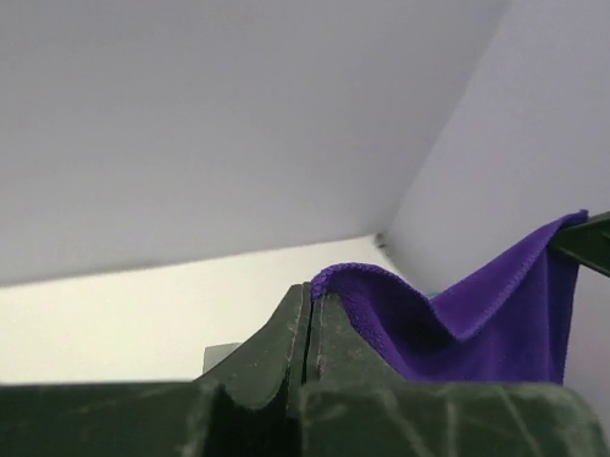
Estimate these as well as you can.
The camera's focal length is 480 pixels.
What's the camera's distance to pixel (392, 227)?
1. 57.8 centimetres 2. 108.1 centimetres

2

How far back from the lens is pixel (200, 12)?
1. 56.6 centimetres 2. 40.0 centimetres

1

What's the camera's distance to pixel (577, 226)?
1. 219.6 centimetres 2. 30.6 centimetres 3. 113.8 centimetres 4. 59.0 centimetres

2

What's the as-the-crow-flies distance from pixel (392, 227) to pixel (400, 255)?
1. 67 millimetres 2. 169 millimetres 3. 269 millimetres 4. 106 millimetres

1

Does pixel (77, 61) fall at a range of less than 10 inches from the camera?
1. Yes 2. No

2

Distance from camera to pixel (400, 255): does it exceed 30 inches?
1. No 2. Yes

2

